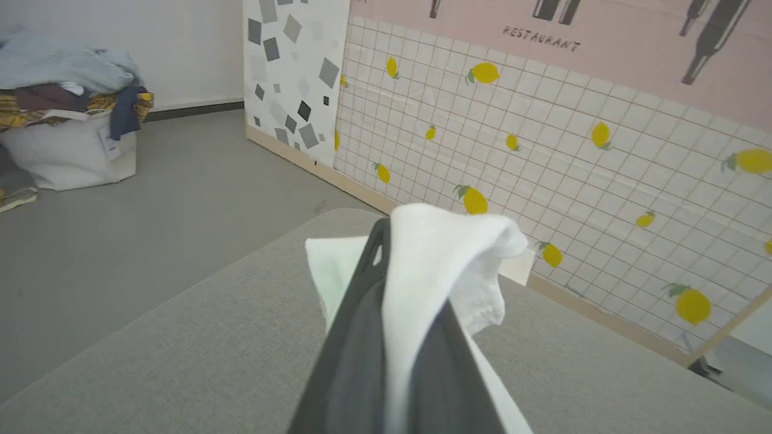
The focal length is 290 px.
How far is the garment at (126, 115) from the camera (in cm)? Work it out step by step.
Physical size ≈ 15.6 cm
Edges: (123, 134), (131, 86)
Size in the image = sqrt((131 - 123)^2 + (134 - 86)^2) = 49 px
Depth = focal length * physical size / size in the image = 290 * 15.6 / 49 = 92.3 cm
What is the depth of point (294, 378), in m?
0.244
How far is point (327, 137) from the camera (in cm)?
113.5
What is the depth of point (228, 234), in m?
0.904
